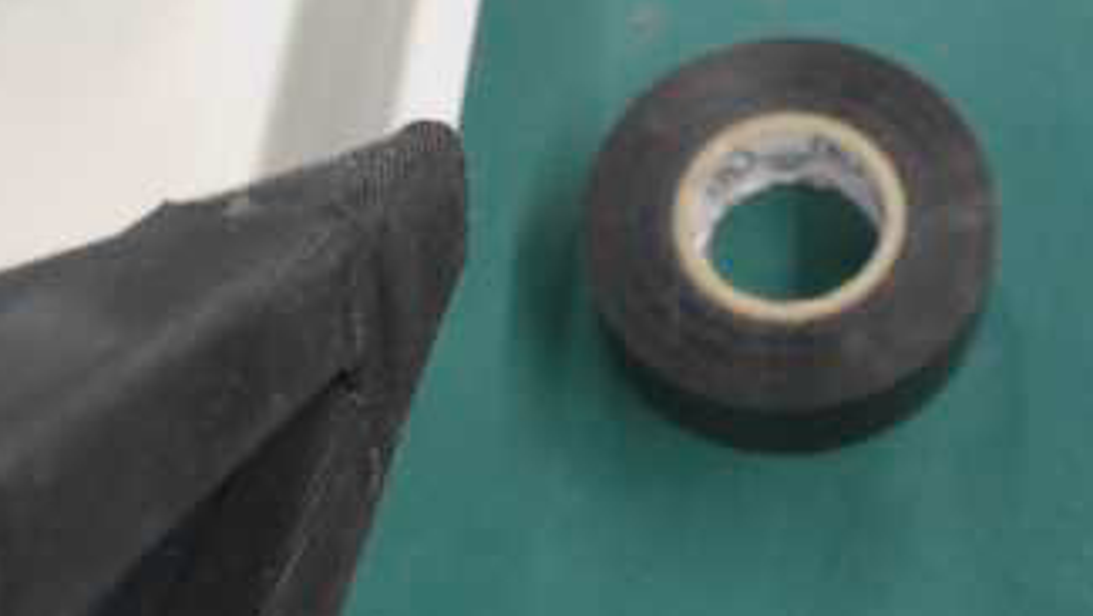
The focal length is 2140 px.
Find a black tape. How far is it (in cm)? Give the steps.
Location: (761, 375)
Opposite edges: (586, 245), (993, 245)
Span in the image = 993 − 586 = 407 px
Actual span ≈ 6.4 cm
Distance from the camera = focal length × actual span / span in the image = 2140 × 6.4 / 407 = 33.7 cm
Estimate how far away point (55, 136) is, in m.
0.365
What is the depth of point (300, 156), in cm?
36.3
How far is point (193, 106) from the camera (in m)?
0.368
